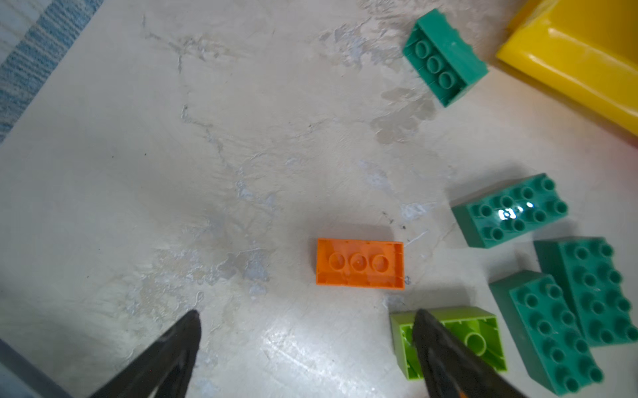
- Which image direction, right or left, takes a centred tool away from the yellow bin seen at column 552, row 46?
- Left
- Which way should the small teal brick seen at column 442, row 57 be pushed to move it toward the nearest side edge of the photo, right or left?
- Right
